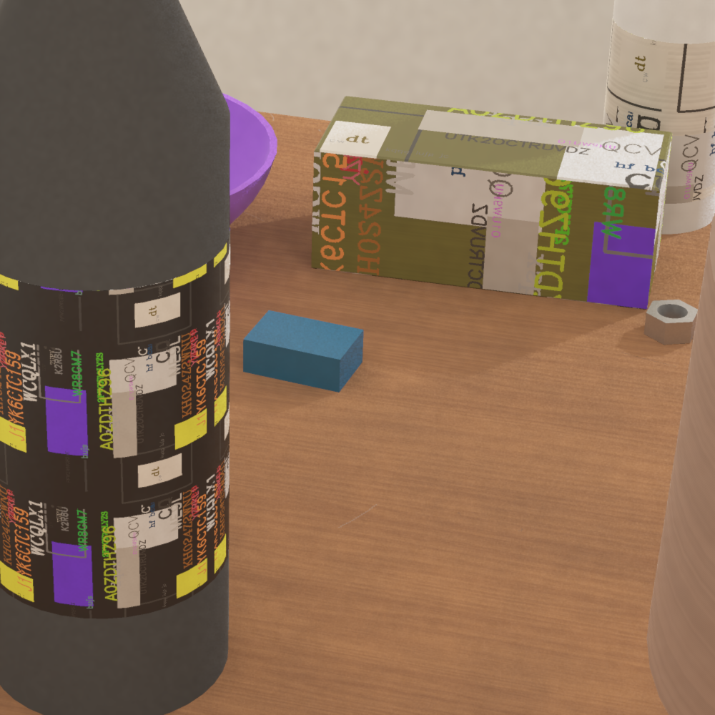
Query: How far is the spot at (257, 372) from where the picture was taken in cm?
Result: 86.6 cm
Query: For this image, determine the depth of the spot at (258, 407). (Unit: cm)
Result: 84.5 cm
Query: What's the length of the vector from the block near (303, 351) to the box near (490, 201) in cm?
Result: 11.5 cm
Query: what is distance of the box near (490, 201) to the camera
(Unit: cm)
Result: 91.4 cm
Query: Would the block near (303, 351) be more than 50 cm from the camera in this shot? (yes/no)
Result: Yes
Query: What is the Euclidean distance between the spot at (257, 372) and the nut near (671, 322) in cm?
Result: 16.9 cm
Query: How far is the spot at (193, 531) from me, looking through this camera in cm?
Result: 65.8 cm
